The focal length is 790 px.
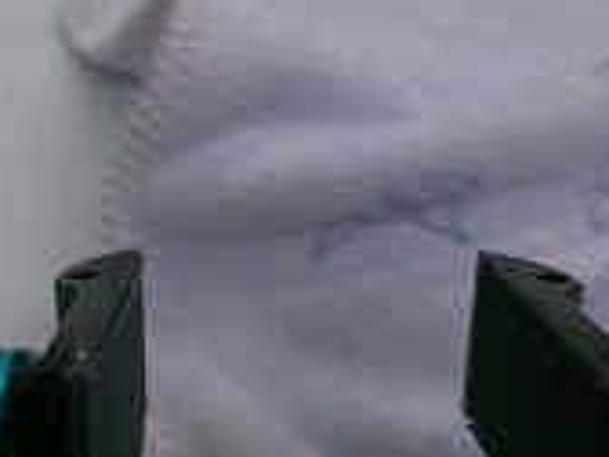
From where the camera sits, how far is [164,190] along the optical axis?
0.404 ft

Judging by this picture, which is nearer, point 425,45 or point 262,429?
point 262,429

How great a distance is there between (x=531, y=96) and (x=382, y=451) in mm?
83

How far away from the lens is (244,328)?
12.6 cm

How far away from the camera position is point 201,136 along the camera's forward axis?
13.4cm

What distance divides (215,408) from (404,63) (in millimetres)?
86

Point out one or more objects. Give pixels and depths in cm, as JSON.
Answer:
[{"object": "cloth", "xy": [476, 117], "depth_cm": 15.2}]

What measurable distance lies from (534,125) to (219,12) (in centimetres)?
6.4

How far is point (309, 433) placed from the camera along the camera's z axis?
0.394 feet

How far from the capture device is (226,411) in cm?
12.0

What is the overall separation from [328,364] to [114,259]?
0.151 feet

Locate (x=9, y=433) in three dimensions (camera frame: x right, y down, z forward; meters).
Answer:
(-0.028, 0.019, 0.071)

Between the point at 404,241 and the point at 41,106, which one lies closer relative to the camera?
the point at 404,241

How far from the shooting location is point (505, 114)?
0.16 meters

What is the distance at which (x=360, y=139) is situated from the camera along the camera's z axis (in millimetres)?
139

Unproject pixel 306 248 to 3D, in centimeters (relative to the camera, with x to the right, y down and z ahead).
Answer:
(0.0, 0.3, 12.4)

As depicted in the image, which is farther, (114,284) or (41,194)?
(41,194)

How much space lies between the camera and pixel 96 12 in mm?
170
